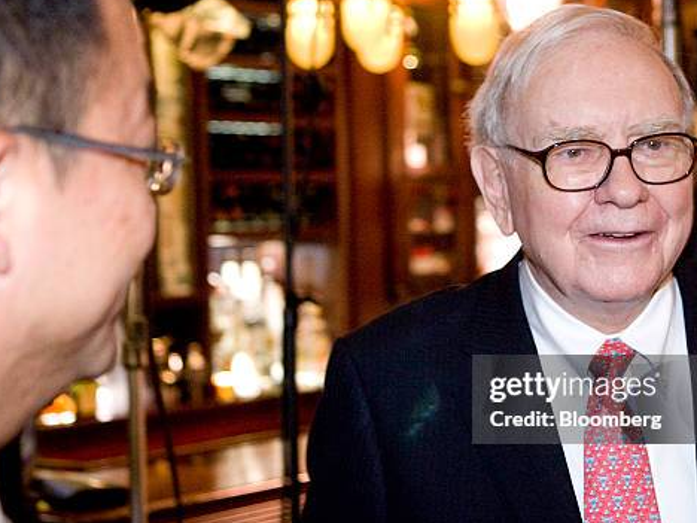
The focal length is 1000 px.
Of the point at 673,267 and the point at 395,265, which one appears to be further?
the point at 395,265

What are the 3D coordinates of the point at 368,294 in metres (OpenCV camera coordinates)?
(0.12, 0.20, 6.13)

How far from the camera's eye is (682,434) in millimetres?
1462

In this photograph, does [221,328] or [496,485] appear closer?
[496,485]

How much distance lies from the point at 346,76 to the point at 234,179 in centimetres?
101

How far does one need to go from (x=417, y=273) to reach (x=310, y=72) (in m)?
3.88

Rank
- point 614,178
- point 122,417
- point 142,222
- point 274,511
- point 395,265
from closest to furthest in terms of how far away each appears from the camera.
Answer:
point 142,222
point 614,178
point 274,511
point 122,417
point 395,265

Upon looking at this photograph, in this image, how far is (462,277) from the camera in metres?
6.72

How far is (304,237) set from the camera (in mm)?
6003

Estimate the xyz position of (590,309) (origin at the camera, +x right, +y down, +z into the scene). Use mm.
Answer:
(369, 72, 1502)

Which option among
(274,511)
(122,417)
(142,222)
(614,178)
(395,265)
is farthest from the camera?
(395,265)

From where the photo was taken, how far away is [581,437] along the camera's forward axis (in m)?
1.47

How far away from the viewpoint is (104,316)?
96cm

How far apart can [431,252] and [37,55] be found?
5.88 metres

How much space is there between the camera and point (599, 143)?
144cm

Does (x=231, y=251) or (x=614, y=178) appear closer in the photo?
(x=614, y=178)

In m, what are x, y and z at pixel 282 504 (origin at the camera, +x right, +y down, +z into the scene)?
(-0.18, 0.67, 2.76)

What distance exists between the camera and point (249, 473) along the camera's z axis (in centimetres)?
321

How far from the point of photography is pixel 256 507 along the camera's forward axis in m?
2.95

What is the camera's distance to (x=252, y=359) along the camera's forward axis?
5.49m

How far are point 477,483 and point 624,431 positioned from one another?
231 millimetres

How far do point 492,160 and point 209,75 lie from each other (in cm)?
416

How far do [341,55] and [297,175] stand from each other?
0.89 metres
